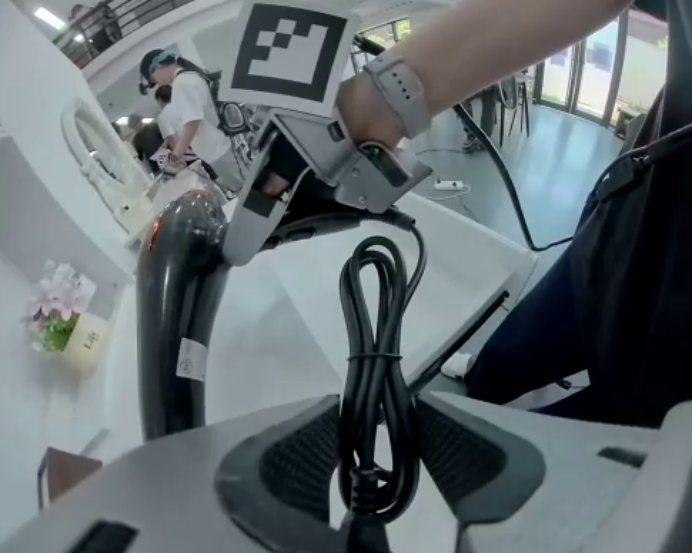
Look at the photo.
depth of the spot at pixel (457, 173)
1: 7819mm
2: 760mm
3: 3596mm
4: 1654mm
4
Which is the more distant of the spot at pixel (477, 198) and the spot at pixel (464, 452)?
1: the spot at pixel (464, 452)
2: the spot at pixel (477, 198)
2
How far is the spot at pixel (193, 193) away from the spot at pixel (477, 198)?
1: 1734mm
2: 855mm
1
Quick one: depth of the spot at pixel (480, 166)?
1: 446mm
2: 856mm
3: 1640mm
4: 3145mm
3
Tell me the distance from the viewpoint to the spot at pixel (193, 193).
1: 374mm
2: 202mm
2
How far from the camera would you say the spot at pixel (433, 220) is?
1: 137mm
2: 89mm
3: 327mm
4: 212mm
3
